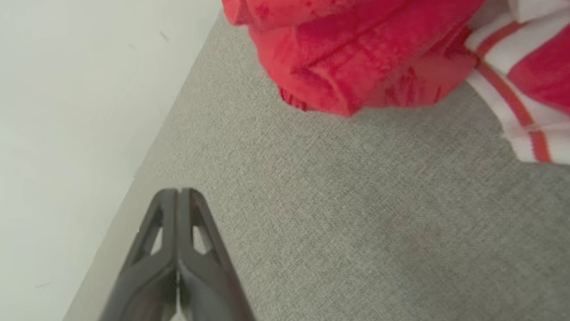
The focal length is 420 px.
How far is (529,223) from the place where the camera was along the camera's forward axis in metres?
0.139

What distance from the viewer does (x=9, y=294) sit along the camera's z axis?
71.8cm

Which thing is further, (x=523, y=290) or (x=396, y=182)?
(x=396, y=182)

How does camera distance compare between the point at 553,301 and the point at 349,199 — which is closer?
the point at 553,301

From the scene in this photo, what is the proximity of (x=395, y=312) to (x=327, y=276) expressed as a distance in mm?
33

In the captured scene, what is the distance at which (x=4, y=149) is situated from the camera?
54.6cm

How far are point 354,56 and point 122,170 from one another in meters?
0.588

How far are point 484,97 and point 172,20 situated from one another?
45.4cm

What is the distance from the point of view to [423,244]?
0.160 metres

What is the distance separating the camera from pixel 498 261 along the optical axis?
14.3 cm

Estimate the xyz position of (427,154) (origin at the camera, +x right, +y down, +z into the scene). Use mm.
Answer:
(51, -2, 169)

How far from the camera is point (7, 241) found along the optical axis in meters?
0.643

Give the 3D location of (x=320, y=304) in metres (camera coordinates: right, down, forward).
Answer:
(0.015, 0.061, 0.185)

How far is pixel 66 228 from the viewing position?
26.25 inches

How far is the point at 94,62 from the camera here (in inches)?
20.44

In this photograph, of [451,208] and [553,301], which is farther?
[451,208]

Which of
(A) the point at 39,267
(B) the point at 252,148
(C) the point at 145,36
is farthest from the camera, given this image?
(A) the point at 39,267

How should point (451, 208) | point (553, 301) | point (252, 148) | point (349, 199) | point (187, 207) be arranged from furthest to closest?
1. point (252, 148)
2. point (349, 199)
3. point (451, 208)
4. point (553, 301)
5. point (187, 207)

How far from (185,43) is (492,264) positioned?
0.487m

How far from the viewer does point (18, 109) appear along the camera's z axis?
0.519 metres

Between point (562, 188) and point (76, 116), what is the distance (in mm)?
568

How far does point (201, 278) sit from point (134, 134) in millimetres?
577

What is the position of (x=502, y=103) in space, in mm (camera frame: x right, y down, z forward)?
(67, -18, 148)
